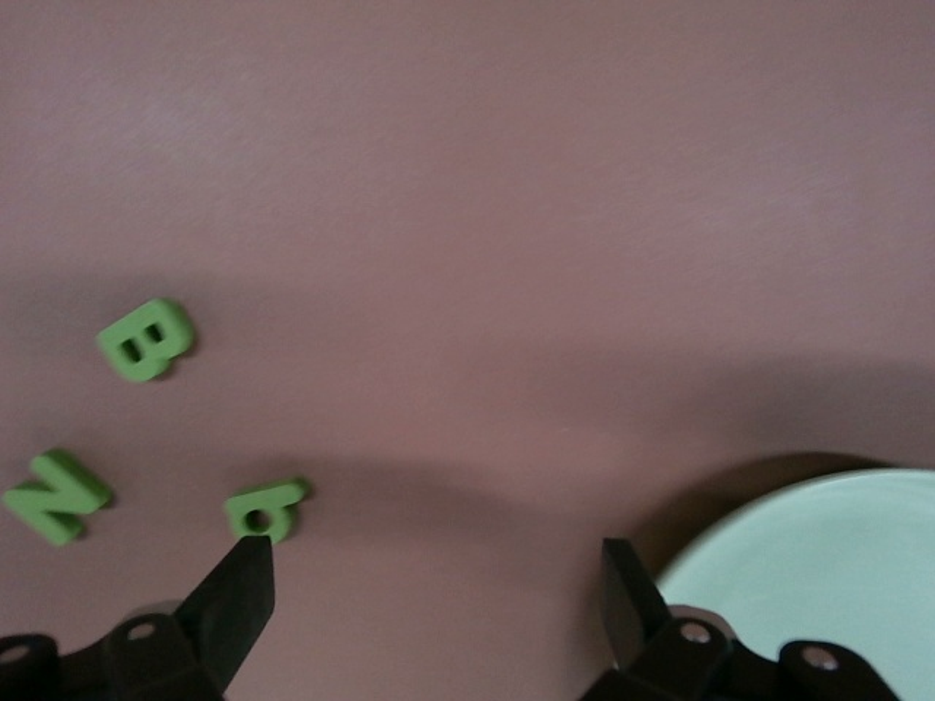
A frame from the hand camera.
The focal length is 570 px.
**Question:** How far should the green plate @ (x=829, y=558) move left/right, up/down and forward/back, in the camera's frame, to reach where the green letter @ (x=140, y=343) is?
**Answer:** 0.274 m left, 0.088 m up, 0.014 m back

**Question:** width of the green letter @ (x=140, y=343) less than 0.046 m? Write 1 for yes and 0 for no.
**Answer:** 1

